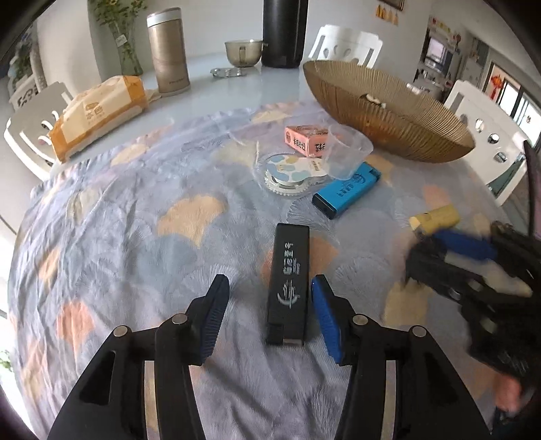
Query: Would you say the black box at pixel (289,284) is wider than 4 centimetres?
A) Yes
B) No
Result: B
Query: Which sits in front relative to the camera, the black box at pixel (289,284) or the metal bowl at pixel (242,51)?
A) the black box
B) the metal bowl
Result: A
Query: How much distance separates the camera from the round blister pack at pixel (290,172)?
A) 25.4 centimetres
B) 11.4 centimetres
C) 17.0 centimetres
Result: C
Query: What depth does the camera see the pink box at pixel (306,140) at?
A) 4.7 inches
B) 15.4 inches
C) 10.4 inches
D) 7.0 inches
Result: D
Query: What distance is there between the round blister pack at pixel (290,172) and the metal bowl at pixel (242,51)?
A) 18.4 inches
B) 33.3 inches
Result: A
